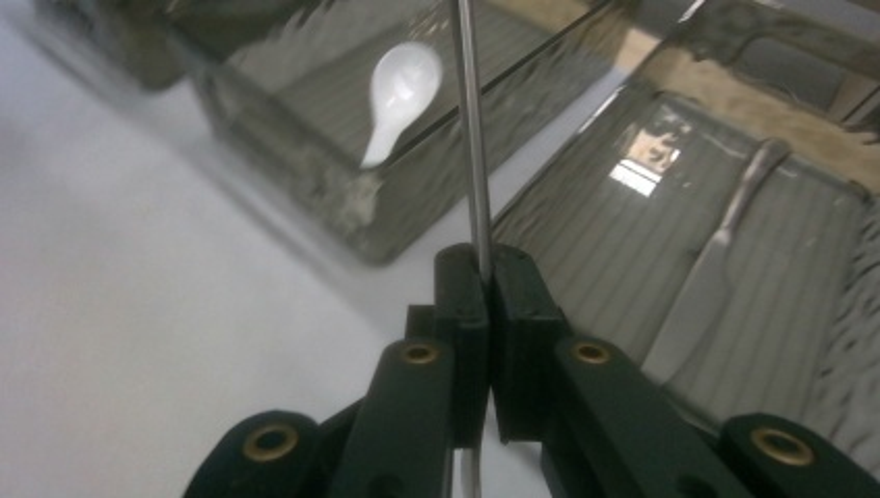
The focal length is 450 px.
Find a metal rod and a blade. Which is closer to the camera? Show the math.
Metal rod: pixel (484, 233), depth ~ 9.1 cm
Blade: pixel (704, 295), depth ~ 23.9 cm
Comparison: 9.1 < 23.9
Closer: metal rod
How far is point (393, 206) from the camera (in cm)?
20.1
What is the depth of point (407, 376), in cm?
6.4
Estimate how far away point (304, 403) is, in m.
0.20
